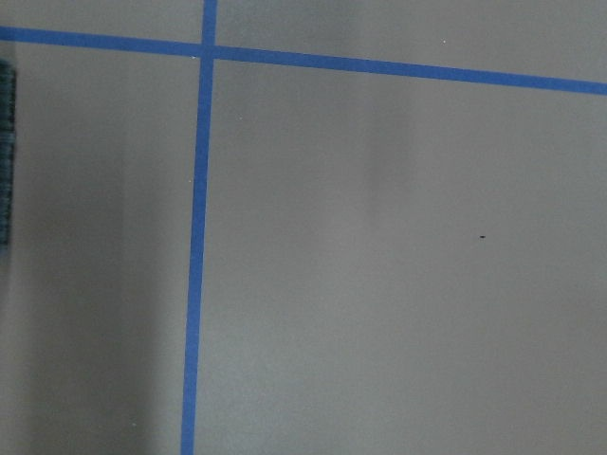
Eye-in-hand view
> What depth would a depth sensor at the camera report for the surface at 85,272, in inches? Tell me briefly.
Depth: 12.9 in.
> If I'm looking through this camera, how far away is the surface at 411,384, in inches? Answer in a sentence.
The surface at 411,384 sits about 14.2 in away.
> Judging from the image, how far is the surface at 219,15 from the surface at 302,47, in inches? Tell me briefly.
Straight line: 2.6 in.
